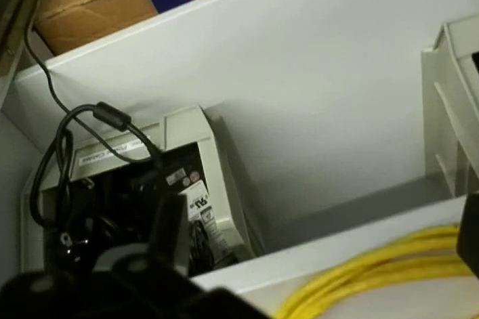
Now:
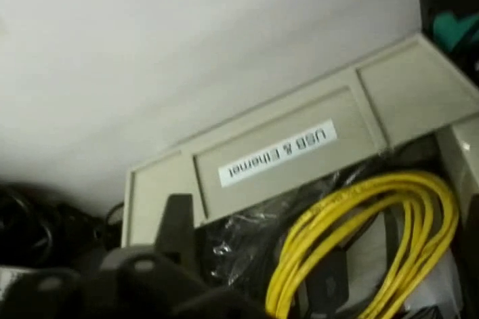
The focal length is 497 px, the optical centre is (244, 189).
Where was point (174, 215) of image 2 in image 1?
on the gripper
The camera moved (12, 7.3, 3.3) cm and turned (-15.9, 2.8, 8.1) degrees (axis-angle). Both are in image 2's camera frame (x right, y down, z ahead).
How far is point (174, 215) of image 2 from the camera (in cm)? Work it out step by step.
In image 1: it moves with the camera, so can't triangulate
Estimated depth ≈ 14.2 cm
